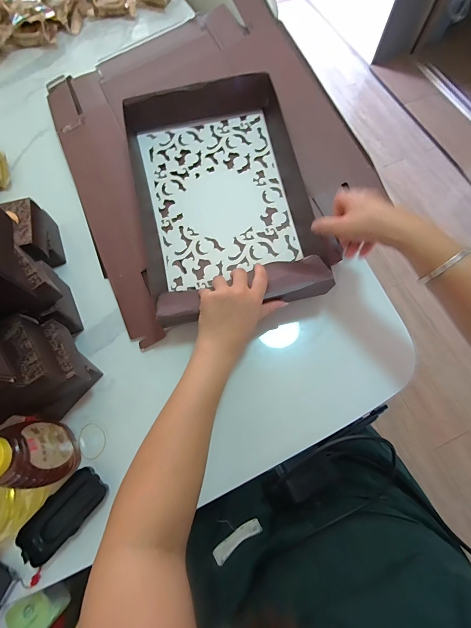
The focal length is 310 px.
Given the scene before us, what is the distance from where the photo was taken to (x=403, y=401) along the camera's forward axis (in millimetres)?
1140

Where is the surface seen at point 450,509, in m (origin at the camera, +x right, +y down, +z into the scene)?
(0.745, 0.677, 1.071)

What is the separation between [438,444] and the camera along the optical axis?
1.10 meters

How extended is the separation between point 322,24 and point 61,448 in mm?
2401

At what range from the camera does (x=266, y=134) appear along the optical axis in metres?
0.56

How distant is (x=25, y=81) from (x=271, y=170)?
0.61 meters

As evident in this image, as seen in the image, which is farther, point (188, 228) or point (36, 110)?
point (36, 110)

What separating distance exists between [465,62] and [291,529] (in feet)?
7.99

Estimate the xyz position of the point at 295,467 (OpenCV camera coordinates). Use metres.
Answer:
(0.079, 0.202, 0.407)

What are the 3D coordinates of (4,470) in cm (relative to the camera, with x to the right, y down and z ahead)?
(-23.2, 15.7, 31.0)

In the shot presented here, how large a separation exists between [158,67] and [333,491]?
2.798 feet

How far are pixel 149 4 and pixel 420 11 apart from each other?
1700 millimetres

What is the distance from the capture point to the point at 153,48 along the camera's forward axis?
0.65 meters

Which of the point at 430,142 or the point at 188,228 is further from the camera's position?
the point at 430,142

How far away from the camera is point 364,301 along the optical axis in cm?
50.6

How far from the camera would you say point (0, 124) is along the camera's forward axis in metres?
0.64

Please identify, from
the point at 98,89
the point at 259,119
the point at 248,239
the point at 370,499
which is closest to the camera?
the point at 370,499

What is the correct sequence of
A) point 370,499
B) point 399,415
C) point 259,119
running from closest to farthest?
point 370,499 < point 259,119 < point 399,415

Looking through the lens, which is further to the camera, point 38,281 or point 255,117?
point 255,117

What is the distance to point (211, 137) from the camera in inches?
22.48

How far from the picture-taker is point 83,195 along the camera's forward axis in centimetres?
57.3

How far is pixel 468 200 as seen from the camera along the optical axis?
143.3 cm

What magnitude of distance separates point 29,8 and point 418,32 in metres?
2.01
